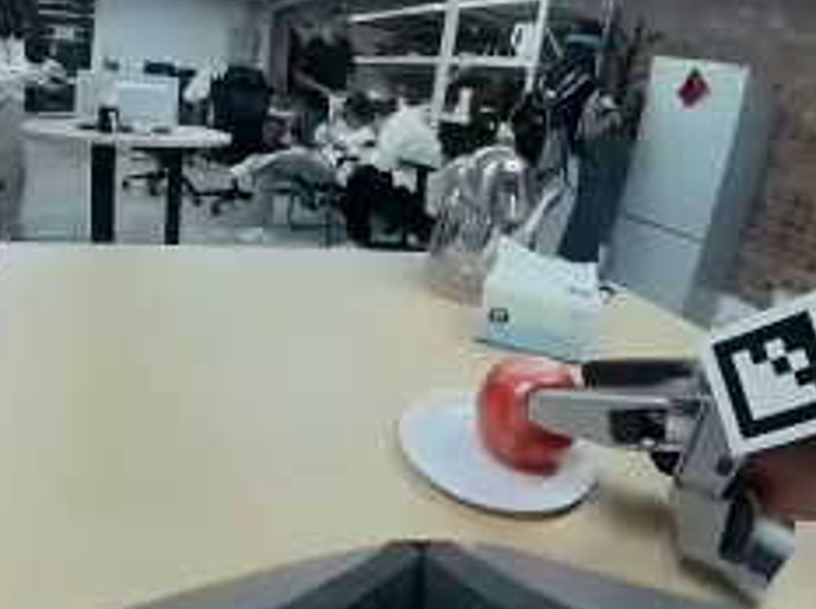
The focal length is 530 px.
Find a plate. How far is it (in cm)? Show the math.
Position in the image: (439, 428)
Endpoints: (407, 412), (577, 503)
Apparent size = √((577 − 407)² + (503 − 412)²) = 193 px
Actual size ≈ 14.4 cm
Distance from the camera = focal length × actual size ÷ apparent size = 530 × 14.4 ÷ 193 = 39.5 cm
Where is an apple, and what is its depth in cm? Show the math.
Position in the image: (516, 442)
Endpoints: (522, 470), (528, 355)
Apparent size = √((528 − 522)² + (470 − 355)²) = 115 px
Actual size ≈ 8.2 cm
Distance from the camera = focal length × actual size ÷ apparent size = 530 × 8.2 ÷ 115 = 37.8 cm
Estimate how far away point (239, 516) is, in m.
0.293
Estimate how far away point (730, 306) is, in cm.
269.6
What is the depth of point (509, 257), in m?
0.625
